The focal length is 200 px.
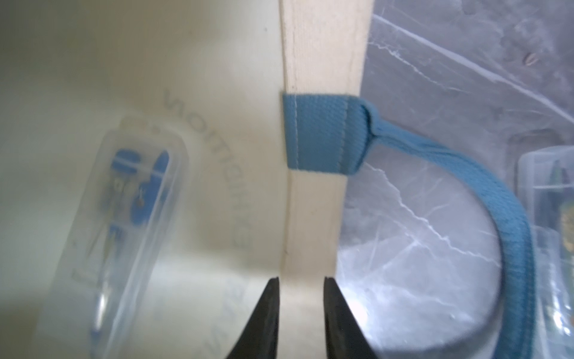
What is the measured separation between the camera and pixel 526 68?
140mm

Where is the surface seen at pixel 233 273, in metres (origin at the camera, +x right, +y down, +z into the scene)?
(-0.040, 0.059, 0.128)

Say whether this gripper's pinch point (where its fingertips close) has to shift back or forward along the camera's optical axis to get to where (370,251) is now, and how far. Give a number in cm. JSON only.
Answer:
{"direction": "forward", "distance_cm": 3.8}

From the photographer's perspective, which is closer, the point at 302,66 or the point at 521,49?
the point at 302,66

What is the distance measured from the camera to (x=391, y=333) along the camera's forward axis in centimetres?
13.3

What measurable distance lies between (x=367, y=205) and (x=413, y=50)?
0.10 meters

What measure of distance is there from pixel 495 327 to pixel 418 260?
0.07 metres

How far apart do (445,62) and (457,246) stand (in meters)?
0.12

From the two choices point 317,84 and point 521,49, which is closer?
point 317,84

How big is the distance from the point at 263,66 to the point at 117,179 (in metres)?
0.11

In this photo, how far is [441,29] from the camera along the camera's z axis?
13.8cm

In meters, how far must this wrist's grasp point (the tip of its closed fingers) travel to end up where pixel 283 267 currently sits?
0.03

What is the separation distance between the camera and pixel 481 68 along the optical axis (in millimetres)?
139

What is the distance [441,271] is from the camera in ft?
0.44

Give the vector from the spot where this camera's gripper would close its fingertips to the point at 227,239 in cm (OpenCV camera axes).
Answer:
(-4.4, -1.3, 3.2)

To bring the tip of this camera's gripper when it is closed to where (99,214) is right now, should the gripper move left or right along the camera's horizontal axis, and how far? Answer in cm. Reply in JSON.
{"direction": "left", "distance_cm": 12.0}

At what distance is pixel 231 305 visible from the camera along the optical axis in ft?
0.42

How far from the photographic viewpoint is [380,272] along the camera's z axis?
13.3 centimetres

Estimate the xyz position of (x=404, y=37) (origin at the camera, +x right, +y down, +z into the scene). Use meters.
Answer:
(0.073, -0.087, 0.137)

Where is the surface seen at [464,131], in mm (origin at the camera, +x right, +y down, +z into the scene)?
(114, -28, 137)

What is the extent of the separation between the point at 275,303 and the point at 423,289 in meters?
0.11

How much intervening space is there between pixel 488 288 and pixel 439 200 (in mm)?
64

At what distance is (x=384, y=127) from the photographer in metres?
0.13

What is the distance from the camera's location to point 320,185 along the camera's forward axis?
129 millimetres
